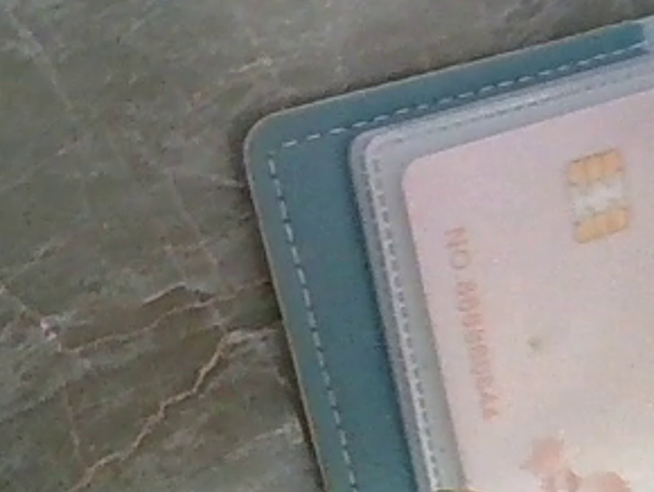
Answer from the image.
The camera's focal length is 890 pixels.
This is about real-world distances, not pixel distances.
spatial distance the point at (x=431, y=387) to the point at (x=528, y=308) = 16 millimeters
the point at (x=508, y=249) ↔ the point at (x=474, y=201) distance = 8 millimeters
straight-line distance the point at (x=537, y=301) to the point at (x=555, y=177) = 17 millimeters
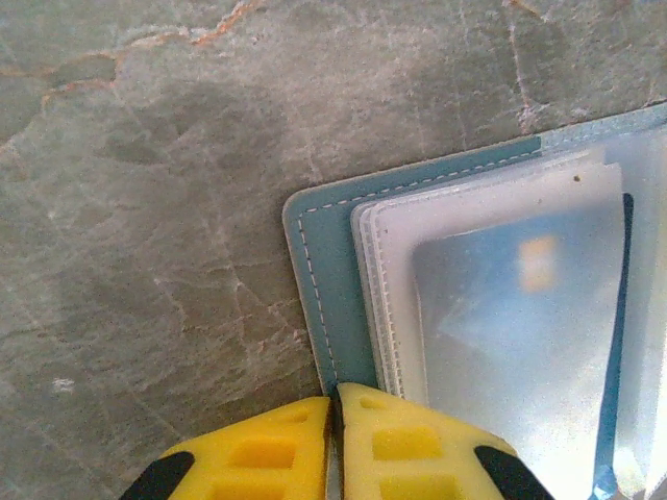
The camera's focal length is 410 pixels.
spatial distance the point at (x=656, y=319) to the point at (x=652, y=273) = 14 millimeters
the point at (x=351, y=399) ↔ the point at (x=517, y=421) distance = 56 millimeters
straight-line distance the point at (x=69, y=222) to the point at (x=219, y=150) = 29 millimeters
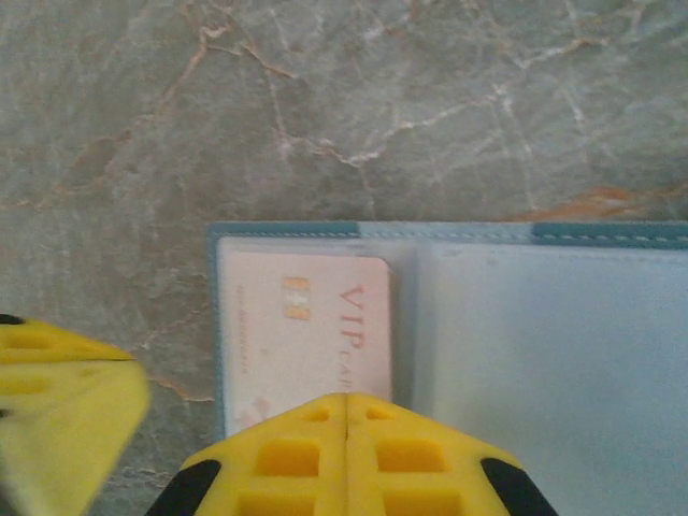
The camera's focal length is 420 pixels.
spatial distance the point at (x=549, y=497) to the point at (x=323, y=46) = 123 millimeters
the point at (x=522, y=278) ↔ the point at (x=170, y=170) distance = 129 millimeters
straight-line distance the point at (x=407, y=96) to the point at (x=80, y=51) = 166 millimeters
